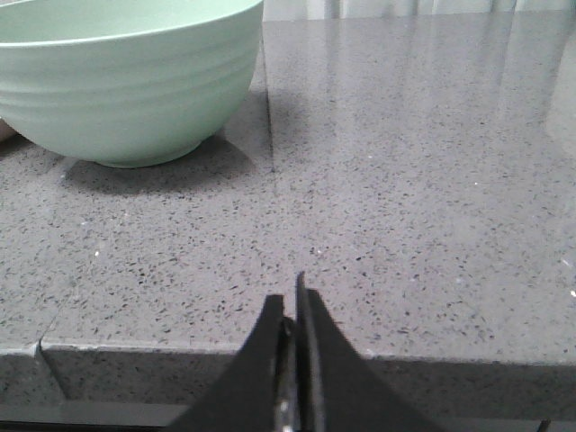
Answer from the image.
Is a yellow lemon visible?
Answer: nope
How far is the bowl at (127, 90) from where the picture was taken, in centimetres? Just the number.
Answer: 23.2
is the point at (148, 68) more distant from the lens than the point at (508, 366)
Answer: yep
